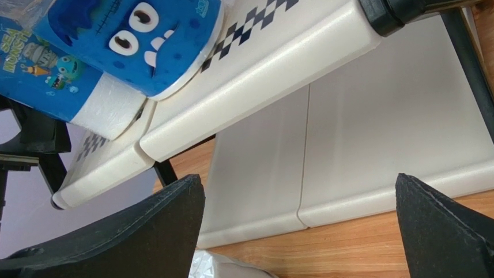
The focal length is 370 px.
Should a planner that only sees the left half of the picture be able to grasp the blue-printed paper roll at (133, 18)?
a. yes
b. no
a
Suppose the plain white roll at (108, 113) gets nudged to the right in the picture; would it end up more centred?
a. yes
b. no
a
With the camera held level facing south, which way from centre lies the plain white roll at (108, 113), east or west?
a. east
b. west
a
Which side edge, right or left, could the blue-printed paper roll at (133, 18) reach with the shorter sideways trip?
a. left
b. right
a
